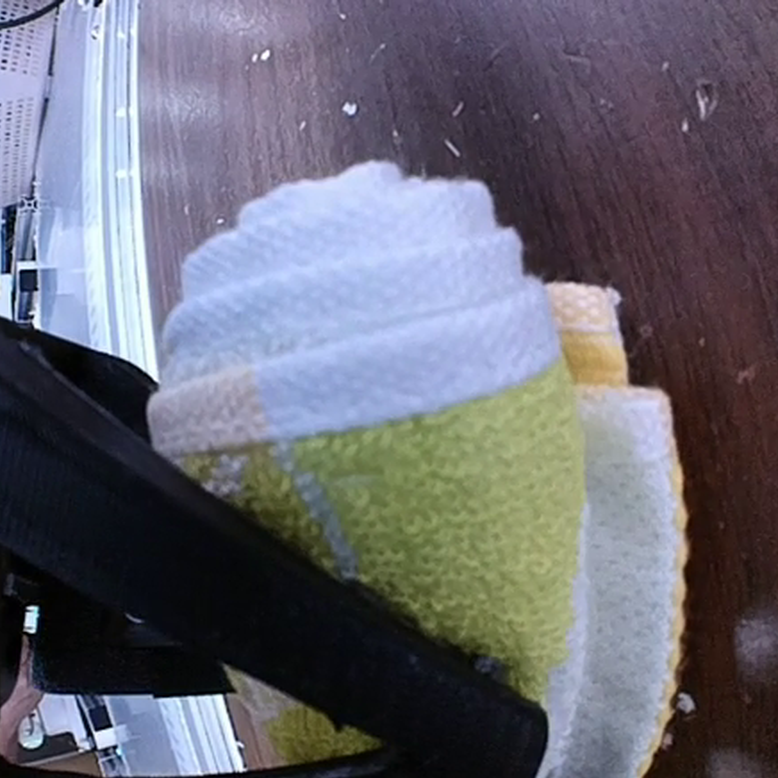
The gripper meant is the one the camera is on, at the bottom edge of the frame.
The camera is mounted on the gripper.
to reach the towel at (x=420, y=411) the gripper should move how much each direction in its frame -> 0 millimetres right, 67 millimetres up, 14 millimetres back.
